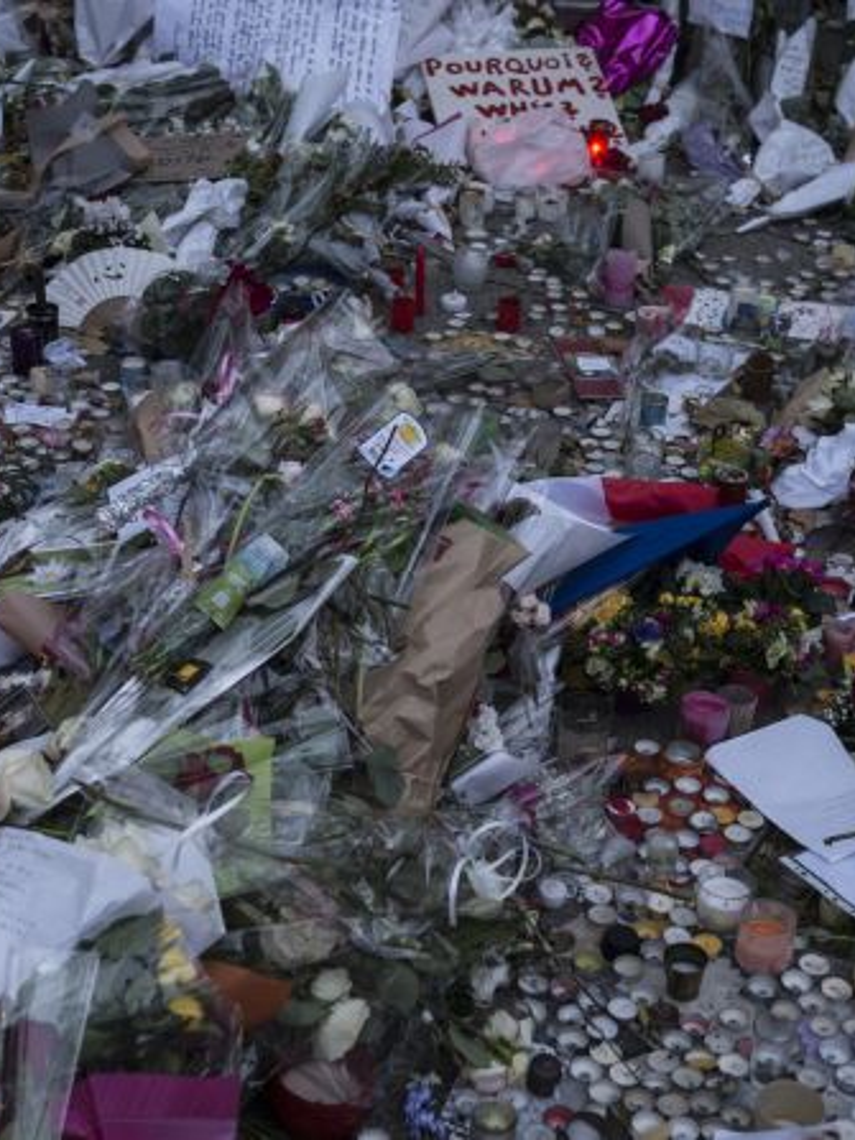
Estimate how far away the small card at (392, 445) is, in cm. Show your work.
Opposite edges: (366, 465), (419, 419)
Physical size ≈ 19.3 cm
Apparent size = √((419 - 366)² + (465 - 419)²) = 70 px
Focal length ≈ 1520 px
Distance from the camera = focal length · physical size / apparent size = 1520 · 19.3 / 70 = 419.1 cm
